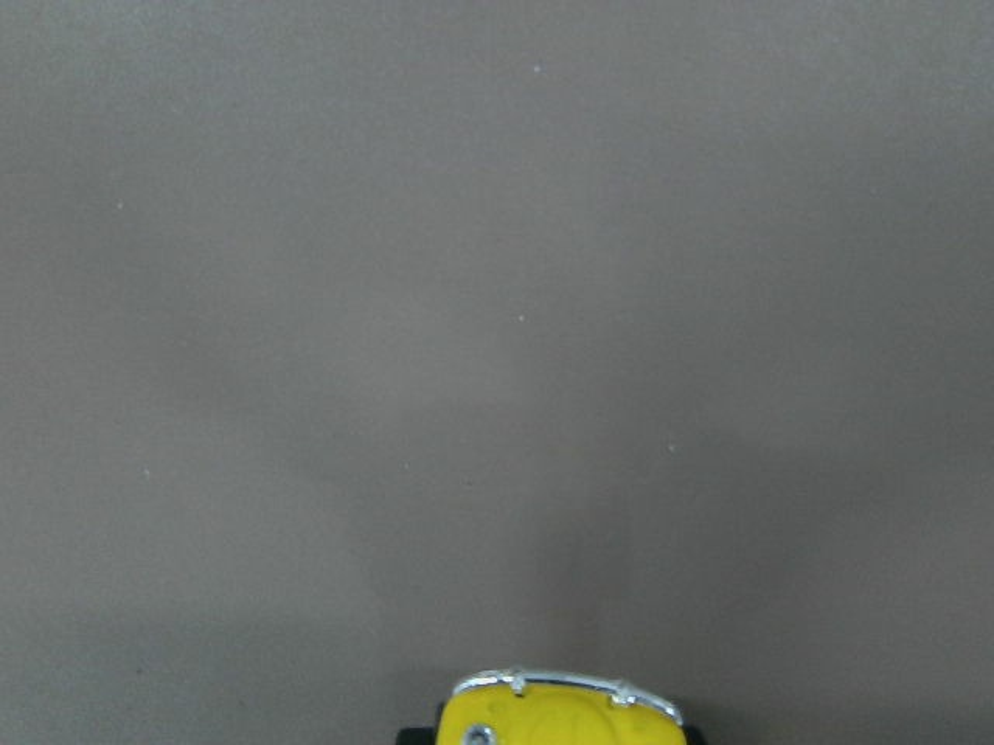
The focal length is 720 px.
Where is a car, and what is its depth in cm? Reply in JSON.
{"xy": [494, 706], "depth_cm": 13.7}
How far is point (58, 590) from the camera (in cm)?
18.3
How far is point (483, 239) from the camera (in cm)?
17.6
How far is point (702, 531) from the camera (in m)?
0.181
